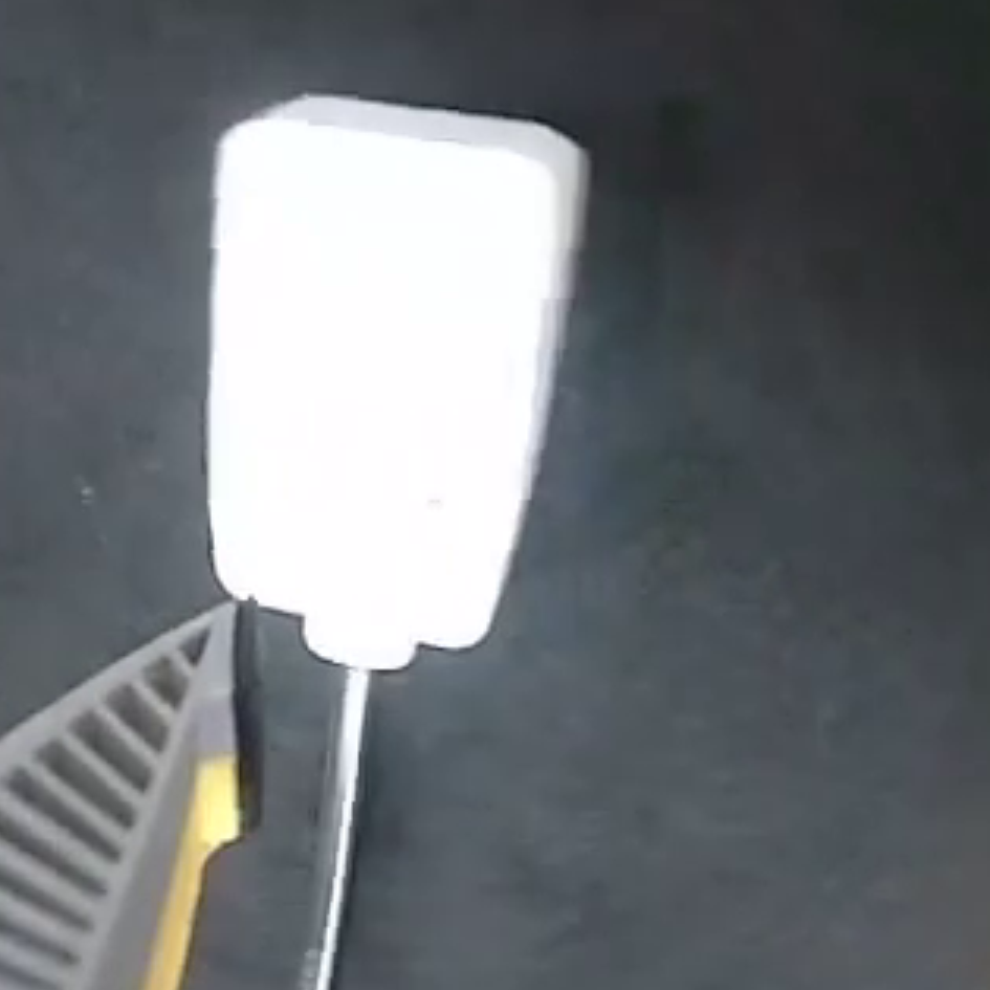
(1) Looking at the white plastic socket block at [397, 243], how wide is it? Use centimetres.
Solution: 3.3
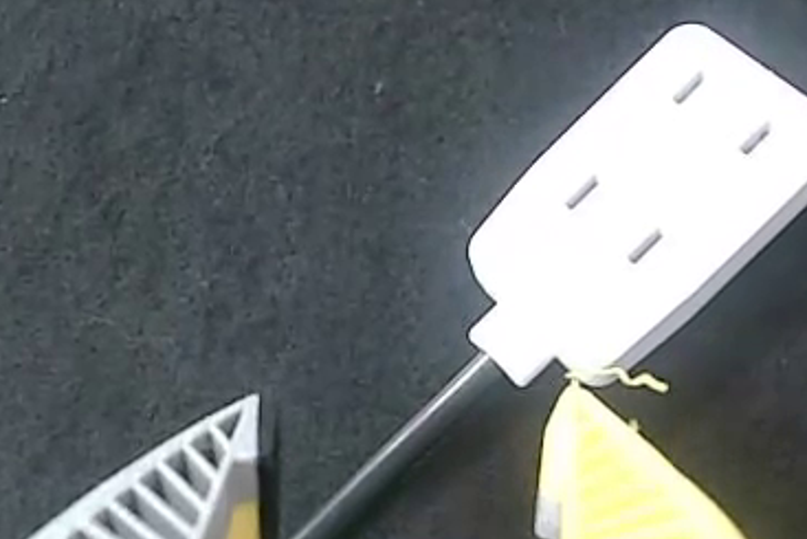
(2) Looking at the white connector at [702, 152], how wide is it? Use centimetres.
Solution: 3.0
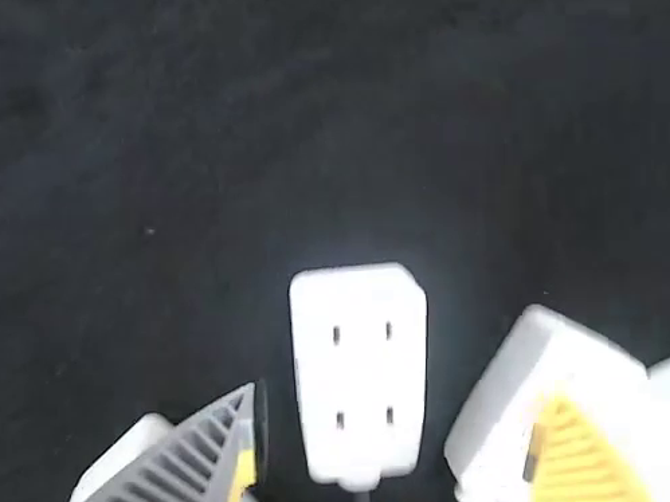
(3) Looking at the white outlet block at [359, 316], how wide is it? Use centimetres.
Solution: 3.0
